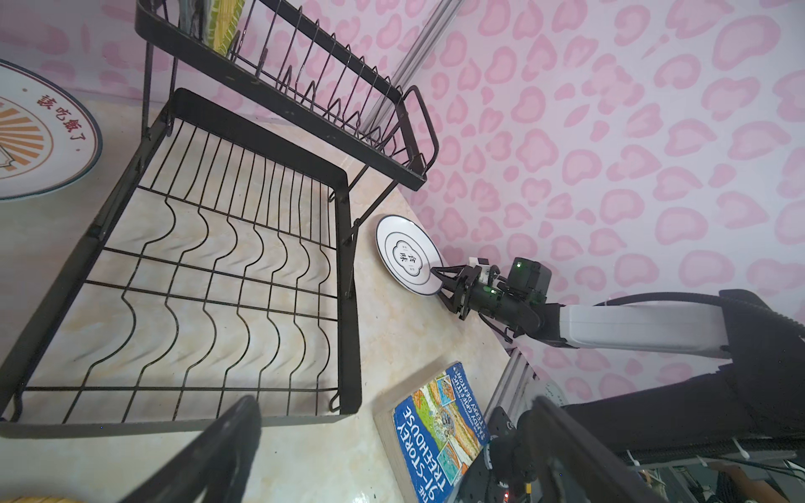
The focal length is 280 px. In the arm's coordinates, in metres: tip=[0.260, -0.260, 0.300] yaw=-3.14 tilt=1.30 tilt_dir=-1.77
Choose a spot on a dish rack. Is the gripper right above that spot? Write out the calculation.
Dish rack: pixel (199, 304)
Spot straight below the gripper: (202, 498)
Gap right in the image: about -0.073 m
Gap up in the image: about 0.161 m
Image right, in the arm's axes = (cos(yaw), sin(yaw)) = (cos(-3.14), sin(-3.14)) = (-1.000, -0.002)
Image up, in the arm's axes = (-sin(yaw), cos(yaw)) = (0.002, -1.000)
Move = gap right * image right + gap up * image up = -0.073 * (-1.000, -0.002) + 0.161 * (0.002, -1.000) = (0.073, -0.161) m
Target = tip + move = (0.260, -0.260) + (0.073, -0.161) = (0.333, -0.421) m
Distance to move = sqrt(0.073^2 + (-0.161)^2) = 0.177 m
Lined up (within 0.02 m)? 0.177 >= 0.02, so no
